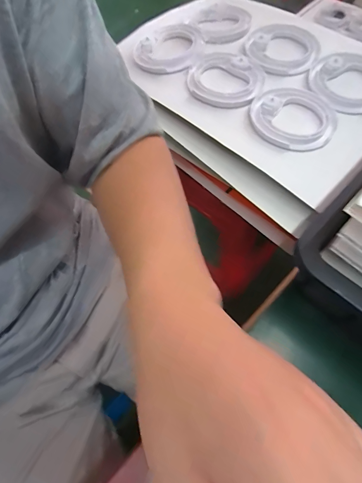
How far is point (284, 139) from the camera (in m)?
0.478
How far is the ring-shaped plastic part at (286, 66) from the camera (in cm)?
56.6
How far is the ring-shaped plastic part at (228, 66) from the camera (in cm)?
53.0
